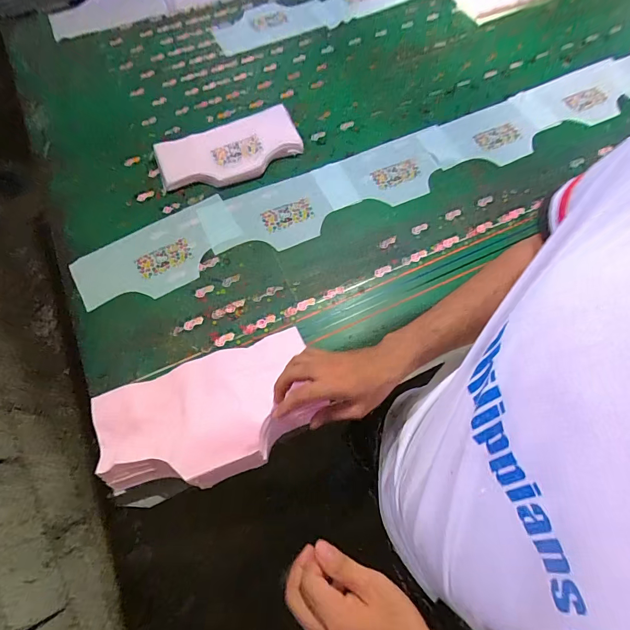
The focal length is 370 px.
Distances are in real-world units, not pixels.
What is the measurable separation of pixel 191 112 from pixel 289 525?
1.508 m

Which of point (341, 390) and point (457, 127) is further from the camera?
point (457, 127)

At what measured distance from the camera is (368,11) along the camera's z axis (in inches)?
41.93

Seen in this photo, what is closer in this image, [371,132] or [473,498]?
[473,498]

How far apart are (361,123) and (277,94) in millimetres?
216

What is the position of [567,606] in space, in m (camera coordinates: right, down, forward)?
(0.156, 0.180, 0.229)

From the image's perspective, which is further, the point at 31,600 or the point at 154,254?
the point at 31,600

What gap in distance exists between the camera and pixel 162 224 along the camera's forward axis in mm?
715

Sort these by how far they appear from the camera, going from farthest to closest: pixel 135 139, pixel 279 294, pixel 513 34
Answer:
pixel 513 34
pixel 135 139
pixel 279 294

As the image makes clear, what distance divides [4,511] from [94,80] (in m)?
1.112

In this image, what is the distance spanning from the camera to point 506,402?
0.269 metres

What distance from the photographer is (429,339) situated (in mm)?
456

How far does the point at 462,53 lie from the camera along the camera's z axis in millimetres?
955

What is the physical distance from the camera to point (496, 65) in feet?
3.043

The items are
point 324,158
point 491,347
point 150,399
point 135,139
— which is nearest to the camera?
point 491,347

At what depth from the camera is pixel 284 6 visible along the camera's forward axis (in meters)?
1.027

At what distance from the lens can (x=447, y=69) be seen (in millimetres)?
902

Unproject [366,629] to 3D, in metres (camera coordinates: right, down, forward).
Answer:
(0.044, 0.266, 0.314)

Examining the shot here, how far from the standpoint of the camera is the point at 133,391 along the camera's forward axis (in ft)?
1.810

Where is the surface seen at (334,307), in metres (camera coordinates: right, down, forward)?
(0.035, -0.013, 0.657)

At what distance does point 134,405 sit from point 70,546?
0.903 meters

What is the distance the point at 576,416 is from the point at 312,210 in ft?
1.993

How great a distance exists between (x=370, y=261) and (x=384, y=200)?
0.493 ft
